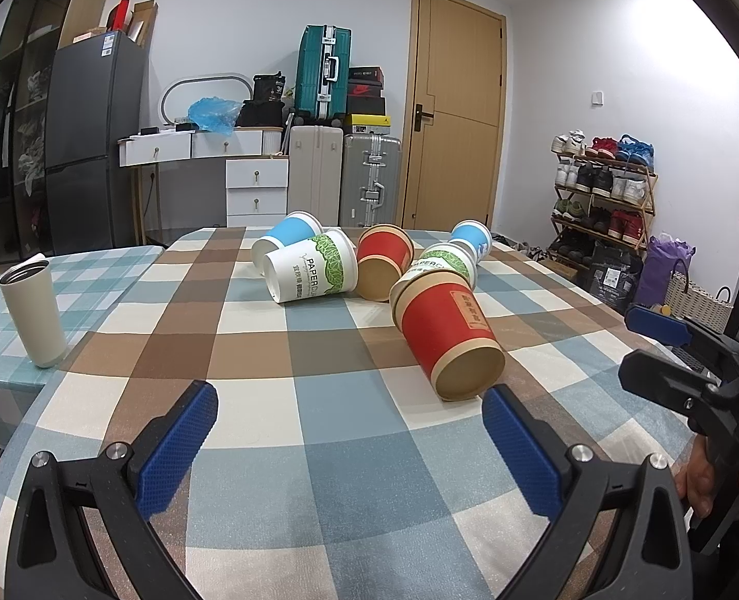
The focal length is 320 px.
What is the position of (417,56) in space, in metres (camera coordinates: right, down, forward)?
(0.475, -2.183, 2.215)

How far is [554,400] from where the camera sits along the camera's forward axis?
0.25 meters

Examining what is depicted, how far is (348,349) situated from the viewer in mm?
301

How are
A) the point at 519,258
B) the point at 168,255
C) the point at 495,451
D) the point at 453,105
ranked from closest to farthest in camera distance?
the point at 495,451
the point at 168,255
the point at 519,258
the point at 453,105

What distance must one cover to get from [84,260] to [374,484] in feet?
3.40

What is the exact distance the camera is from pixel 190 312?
0.33 m

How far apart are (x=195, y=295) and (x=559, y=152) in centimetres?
260.7

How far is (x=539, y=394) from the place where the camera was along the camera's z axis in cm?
25.7

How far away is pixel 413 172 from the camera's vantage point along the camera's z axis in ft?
8.63

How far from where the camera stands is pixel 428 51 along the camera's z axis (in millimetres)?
2225

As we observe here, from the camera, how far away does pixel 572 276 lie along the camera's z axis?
1.82 meters

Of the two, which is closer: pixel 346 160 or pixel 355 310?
pixel 355 310

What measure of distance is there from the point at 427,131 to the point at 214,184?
1.85 m

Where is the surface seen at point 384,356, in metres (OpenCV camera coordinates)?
(0.015, 0.053, 0.295)

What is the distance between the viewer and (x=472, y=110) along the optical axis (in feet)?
8.48

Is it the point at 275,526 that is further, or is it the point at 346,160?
the point at 346,160

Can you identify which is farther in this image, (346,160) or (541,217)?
(541,217)

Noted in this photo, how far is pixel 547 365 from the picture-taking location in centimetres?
30.1

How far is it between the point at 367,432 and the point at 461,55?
3.39 metres

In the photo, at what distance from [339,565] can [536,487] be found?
0.12 meters

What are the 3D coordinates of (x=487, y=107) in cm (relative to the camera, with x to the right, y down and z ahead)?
(121.7, -192.1, 262.0)

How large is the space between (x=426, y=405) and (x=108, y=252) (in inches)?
40.74

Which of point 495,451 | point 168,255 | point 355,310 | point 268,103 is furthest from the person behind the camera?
point 268,103
